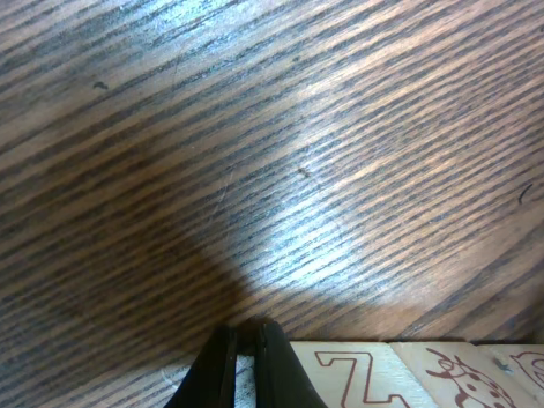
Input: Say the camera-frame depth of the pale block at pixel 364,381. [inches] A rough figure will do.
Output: 3
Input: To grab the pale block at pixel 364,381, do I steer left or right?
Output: right
